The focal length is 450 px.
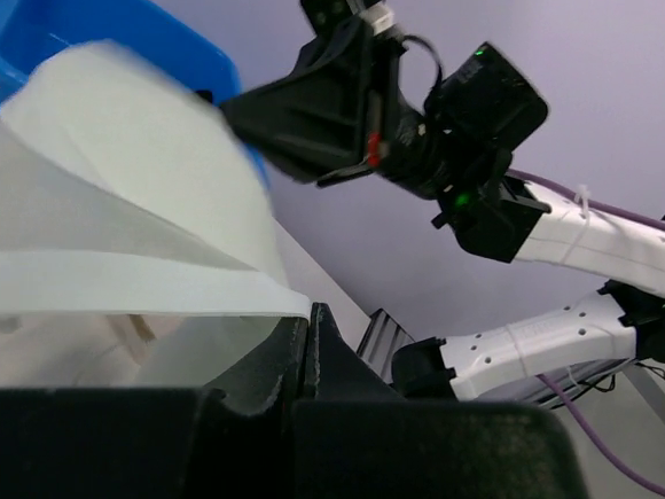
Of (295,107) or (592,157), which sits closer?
(295,107)

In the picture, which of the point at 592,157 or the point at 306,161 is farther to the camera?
the point at 592,157

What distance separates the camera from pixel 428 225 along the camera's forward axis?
770 mm

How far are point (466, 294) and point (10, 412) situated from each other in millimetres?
804

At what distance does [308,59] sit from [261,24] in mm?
525

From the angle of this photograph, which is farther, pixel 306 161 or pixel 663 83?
pixel 663 83

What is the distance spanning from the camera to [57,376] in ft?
1.213

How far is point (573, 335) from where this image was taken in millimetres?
460

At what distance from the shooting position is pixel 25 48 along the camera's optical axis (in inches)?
21.16

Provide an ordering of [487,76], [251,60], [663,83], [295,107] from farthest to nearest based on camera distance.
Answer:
[251,60], [663,83], [487,76], [295,107]

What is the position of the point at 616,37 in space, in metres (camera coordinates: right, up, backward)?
(0.377, 0.282, -0.597)

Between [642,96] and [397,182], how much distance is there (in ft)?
1.575

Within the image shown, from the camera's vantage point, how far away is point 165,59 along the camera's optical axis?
738mm

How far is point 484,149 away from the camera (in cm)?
33.9

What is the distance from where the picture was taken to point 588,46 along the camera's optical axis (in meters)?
0.610

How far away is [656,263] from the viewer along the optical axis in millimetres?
397

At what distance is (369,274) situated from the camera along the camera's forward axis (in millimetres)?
830

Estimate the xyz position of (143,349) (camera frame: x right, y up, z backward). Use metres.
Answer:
(-0.181, -0.096, -0.427)

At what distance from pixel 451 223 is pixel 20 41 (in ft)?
1.657

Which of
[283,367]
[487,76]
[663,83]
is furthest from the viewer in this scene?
[663,83]

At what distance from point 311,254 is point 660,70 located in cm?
59.2

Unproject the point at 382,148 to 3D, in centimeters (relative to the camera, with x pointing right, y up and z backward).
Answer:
(2.9, 5.9, -26.5)

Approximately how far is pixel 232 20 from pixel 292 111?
2.018 ft
